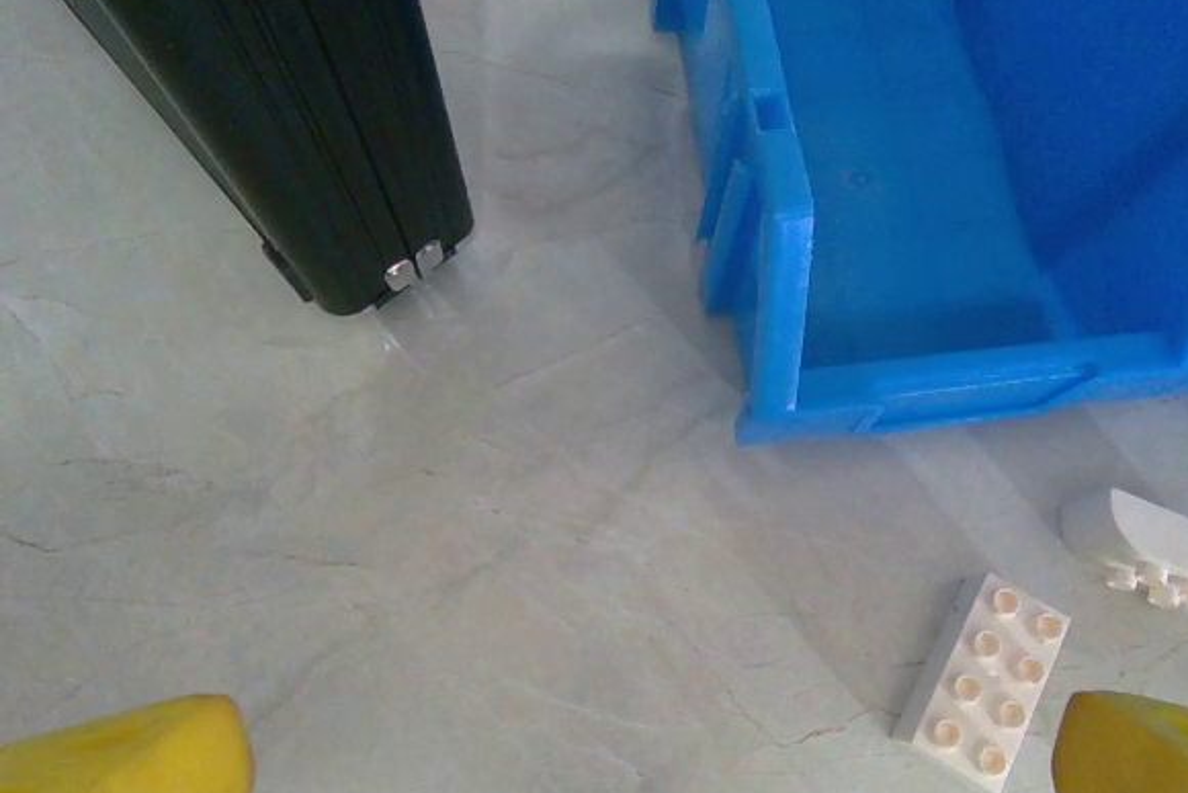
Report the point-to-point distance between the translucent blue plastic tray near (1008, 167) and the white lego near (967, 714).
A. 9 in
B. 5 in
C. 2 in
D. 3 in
A

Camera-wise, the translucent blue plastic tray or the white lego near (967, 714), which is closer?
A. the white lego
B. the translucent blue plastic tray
A

